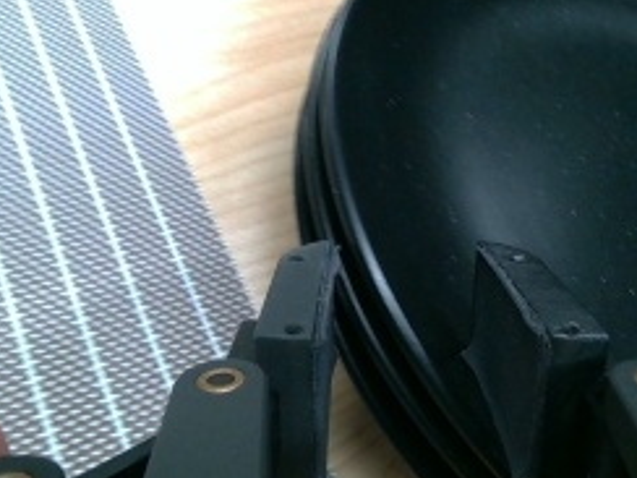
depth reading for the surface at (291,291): 8.5 cm.
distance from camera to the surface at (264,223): 15.8 cm.
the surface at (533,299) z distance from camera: 8.0 cm.
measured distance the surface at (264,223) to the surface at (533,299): 9.1 cm.
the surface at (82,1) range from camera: 18.3 cm.
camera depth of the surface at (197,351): 13.6 cm.
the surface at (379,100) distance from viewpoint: 13.8 cm.
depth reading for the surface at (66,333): 13.1 cm.
